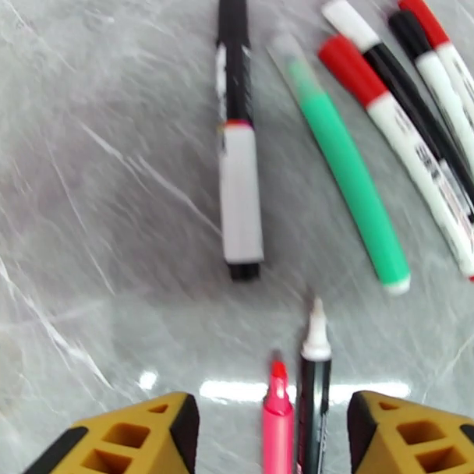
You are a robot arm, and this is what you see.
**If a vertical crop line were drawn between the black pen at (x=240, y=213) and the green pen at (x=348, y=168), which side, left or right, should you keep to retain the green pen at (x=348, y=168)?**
right

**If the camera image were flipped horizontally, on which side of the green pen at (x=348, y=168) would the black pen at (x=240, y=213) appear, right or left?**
right

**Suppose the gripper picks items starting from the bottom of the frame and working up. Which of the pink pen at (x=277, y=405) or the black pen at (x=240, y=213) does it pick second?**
the black pen

